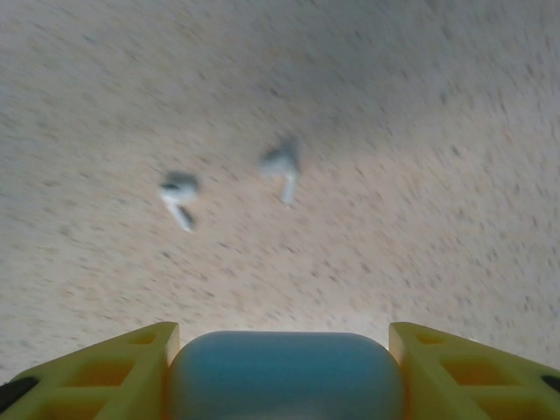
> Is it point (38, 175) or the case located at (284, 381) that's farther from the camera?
Point (38, 175)
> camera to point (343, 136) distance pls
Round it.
20 centimeters
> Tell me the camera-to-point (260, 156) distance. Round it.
21 centimeters
